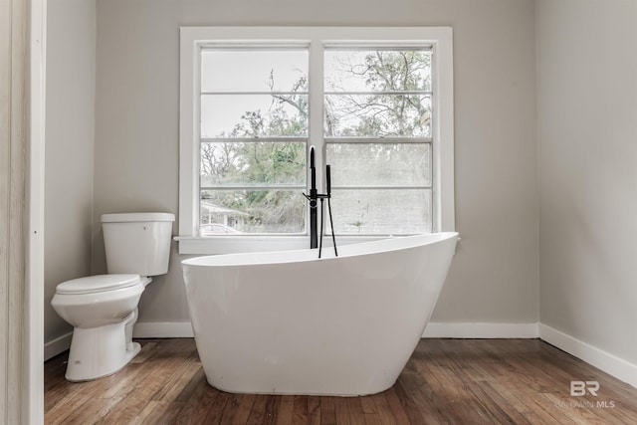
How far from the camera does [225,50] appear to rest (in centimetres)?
260

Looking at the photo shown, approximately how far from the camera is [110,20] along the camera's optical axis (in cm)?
250

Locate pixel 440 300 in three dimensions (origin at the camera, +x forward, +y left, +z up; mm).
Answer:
(2463, -801, -575)

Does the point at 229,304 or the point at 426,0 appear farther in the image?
the point at 426,0

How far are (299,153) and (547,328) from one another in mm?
1956

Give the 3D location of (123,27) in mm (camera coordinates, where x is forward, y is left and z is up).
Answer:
(2500, 1298, 1234)

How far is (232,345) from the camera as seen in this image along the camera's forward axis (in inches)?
62.1

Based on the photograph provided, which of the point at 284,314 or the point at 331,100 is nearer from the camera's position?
the point at 284,314

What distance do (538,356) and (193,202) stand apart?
2276 millimetres

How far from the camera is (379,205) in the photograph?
2.57 m

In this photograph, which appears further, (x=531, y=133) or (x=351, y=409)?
(x=531, y=133)

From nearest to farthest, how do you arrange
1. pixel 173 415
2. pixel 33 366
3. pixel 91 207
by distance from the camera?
pixel 33 366 → pixel 173 415 → pixel 91 207

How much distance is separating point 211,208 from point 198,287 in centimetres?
108

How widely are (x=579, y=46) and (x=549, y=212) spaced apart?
0.97m

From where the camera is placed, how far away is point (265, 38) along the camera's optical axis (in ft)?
8.18

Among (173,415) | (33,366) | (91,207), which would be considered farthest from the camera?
(91,207)

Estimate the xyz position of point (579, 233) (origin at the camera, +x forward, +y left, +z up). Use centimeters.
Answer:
(209, -146, -12)

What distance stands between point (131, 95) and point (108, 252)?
105 cm

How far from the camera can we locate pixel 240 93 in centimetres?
260

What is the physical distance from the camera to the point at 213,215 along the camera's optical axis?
258 cm

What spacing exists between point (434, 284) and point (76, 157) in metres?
2.21

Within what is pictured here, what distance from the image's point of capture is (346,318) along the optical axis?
1.52 meters

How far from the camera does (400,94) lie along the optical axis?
8.51 ft
